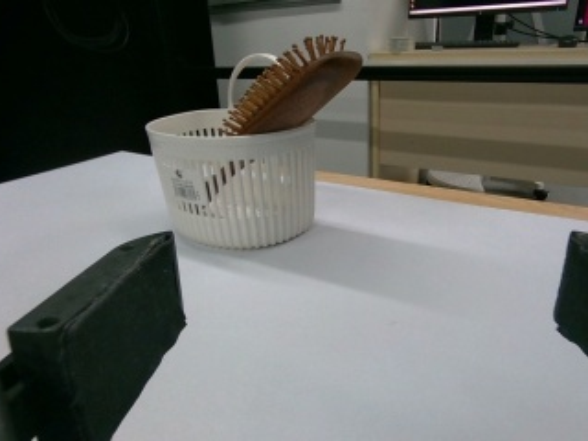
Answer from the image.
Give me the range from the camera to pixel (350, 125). About 61.3 inches.
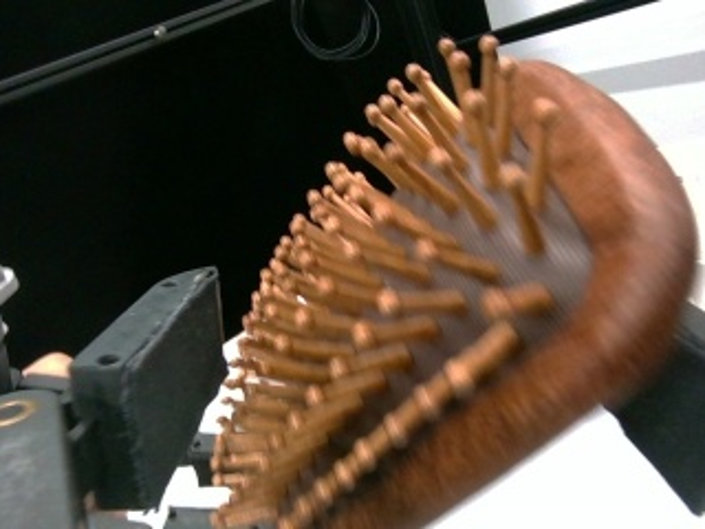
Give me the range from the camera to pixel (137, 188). About 47.8 inches.
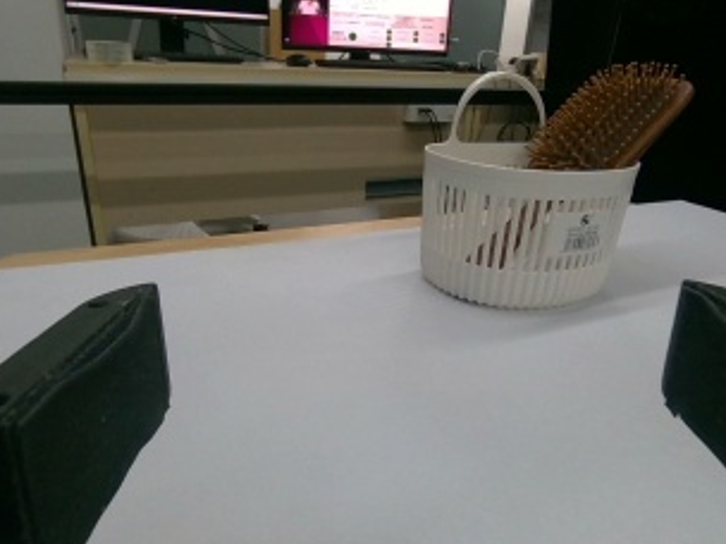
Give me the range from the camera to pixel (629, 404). About 10.8 inches.
